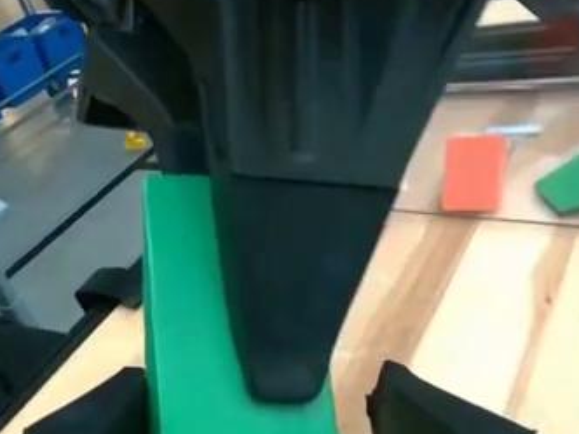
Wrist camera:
Trimming one side off the image so that the orange block at 475,150 is cut out, which side goes, the right or left?

Right

The orange block at 475,150 would end up on which side, right or left, if the picture were turned through 360°?

Right

